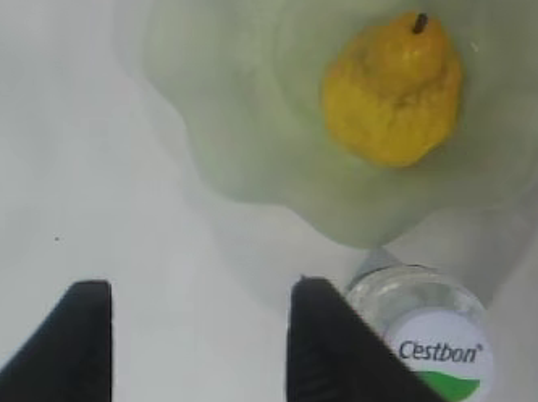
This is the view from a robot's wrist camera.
depth from camera for the bottle cap located at column 438, row 352
(Unit: cm) A rough figure will do. Say it as you would aloud.
twenty-four centimetres

open gripper how much for the pear located at column 393, row 91, in cm? A rough figure will do. Say it as you would aloud.
seven centimetres

How far away from the viewer does the pear located at column 393, row 91 sit, in cm? A rough figure will do. Say it as you would aloud.
thirty-six centimetres

